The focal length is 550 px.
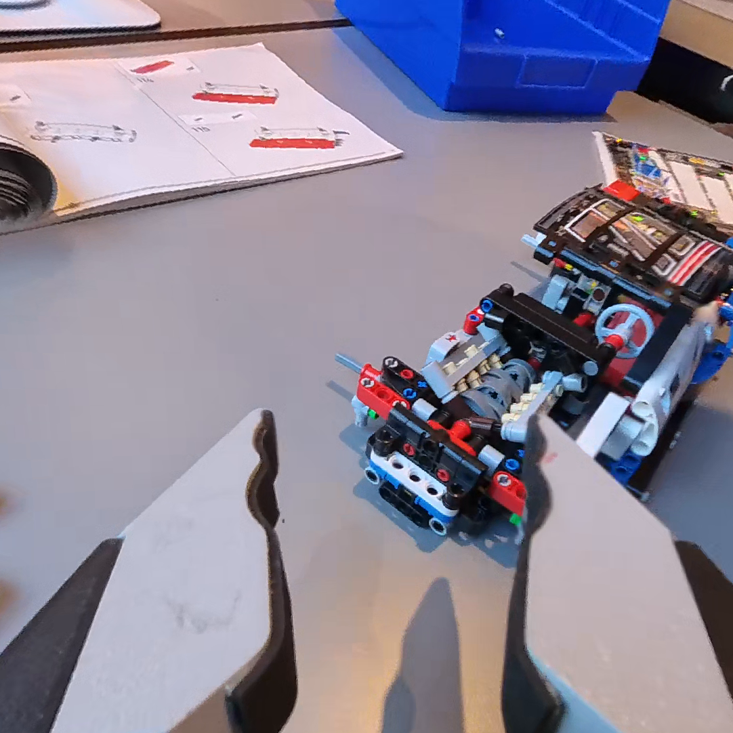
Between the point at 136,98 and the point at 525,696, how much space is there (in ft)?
1.51

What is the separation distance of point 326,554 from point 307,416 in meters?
0.07

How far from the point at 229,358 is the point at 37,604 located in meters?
0.12

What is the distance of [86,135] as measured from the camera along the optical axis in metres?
0.38

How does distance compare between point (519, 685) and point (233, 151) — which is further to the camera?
point (233, 151)

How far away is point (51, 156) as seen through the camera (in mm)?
351

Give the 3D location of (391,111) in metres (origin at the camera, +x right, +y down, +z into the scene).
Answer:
(0.023, -0.201, 0.497)

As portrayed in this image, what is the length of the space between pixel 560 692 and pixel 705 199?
0.51 m

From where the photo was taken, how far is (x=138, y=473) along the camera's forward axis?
0.663 ft

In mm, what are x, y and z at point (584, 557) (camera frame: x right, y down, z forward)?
(35, 31, 81)

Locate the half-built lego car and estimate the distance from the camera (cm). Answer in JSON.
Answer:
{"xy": [561, 372], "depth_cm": 21.0}

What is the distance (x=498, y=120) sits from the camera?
0.52 metres

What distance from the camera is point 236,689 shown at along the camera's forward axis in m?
0.06

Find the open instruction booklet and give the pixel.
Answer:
(34, 133)

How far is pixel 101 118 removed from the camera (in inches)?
15.61

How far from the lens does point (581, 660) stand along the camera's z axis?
0.06 m

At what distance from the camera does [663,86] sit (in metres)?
0.67
